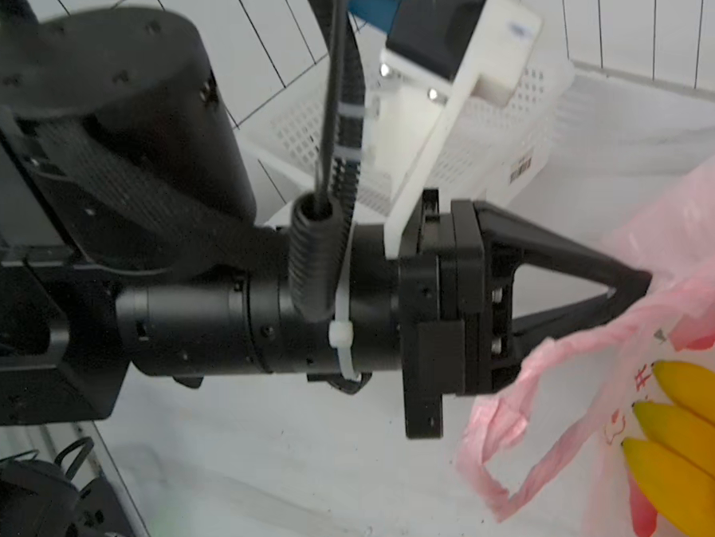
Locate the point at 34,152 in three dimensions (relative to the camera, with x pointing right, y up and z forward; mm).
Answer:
(-81, 27, 160)

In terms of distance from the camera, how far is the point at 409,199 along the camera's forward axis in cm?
18.3

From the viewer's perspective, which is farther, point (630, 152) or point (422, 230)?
point (630, 152)

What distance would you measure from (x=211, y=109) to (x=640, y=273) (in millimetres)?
162

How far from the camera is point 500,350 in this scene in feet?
0.669

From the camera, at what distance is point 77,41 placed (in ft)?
0.559

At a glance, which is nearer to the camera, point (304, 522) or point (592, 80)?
point (304, 522)

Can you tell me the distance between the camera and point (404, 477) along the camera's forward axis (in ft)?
1.417

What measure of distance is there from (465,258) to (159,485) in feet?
1.517

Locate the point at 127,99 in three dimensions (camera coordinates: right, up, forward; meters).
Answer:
(-0.056, 0.040, 0.154)

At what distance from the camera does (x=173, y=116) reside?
16.2cm

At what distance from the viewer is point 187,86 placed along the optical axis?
0.163 metres

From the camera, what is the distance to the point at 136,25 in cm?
17.6

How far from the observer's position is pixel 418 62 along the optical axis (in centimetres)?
17.6

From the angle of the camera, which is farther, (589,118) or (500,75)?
(589,118)

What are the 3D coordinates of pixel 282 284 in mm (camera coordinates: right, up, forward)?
(-24, -6, 197)

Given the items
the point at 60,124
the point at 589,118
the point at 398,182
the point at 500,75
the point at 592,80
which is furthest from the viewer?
the point at 592,80

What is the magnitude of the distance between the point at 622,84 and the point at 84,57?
0.643m

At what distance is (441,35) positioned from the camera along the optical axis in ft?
0.565

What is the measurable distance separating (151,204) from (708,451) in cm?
31.6

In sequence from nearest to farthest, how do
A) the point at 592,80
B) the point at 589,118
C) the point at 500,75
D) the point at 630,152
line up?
the point at 500,75 → the point at 630,152 → the point at 589,118 → the point at 592,80

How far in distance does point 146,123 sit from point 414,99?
0.081 meters

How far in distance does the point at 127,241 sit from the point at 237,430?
0.390m
